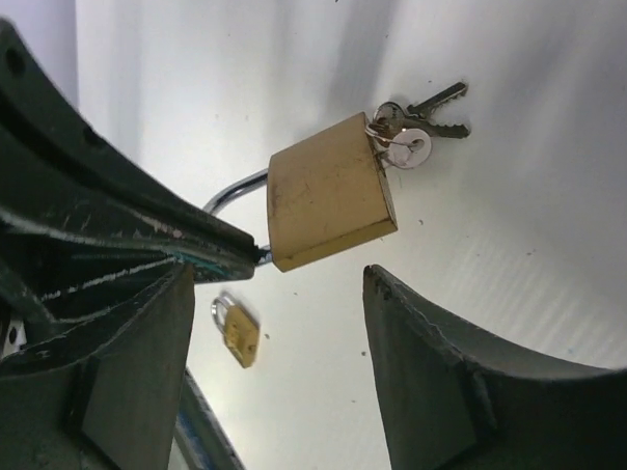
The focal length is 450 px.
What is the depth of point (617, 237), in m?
0.14
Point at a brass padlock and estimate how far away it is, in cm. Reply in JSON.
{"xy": [328, 195], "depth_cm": 17.8}
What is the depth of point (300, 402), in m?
0.29
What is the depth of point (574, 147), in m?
0.14
